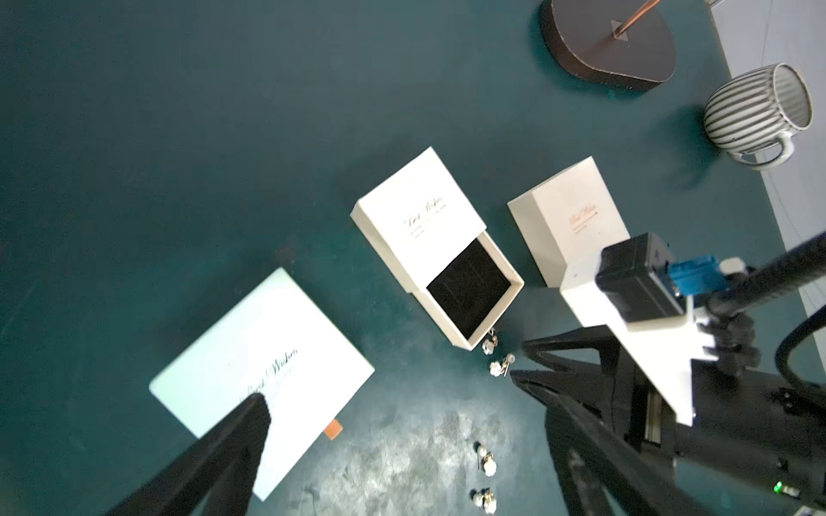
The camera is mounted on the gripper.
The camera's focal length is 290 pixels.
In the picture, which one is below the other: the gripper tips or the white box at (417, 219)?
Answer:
the gripper tips
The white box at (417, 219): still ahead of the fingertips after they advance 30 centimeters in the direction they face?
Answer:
no
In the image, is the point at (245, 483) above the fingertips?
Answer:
no
